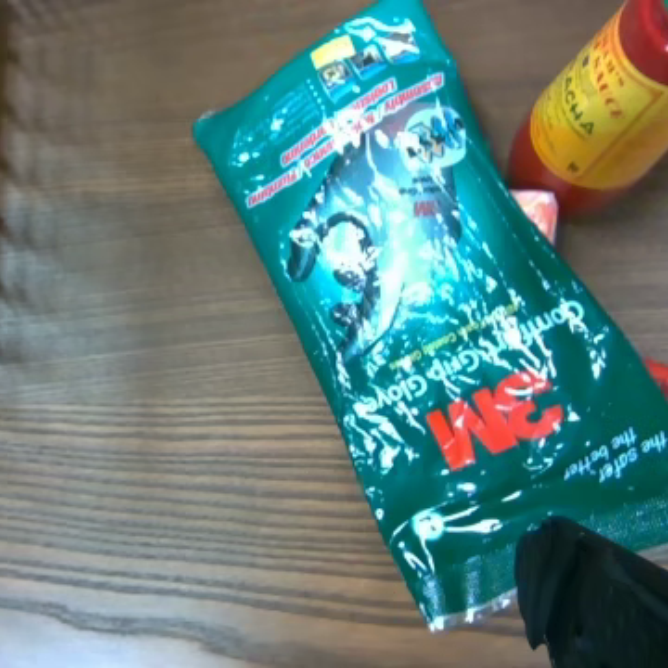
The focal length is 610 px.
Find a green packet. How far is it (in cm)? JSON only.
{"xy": [511, 425], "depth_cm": 27.1}
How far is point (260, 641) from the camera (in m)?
0.31
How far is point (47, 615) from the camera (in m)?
0.33
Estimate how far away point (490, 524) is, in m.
0.28
